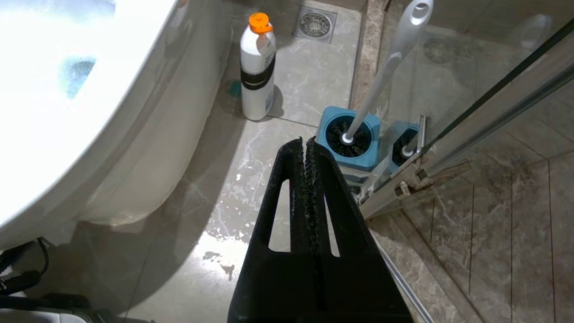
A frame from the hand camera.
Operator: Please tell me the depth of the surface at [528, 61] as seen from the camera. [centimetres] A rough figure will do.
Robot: 23 centimetres
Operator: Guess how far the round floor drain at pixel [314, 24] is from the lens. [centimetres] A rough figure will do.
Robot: 84 centimetres
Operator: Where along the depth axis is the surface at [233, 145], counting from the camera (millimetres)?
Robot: 701 millimetres
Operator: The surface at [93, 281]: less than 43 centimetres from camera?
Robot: no
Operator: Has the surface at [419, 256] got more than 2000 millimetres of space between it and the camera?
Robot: no
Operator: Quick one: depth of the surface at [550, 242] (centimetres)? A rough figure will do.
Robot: 68 centimetres
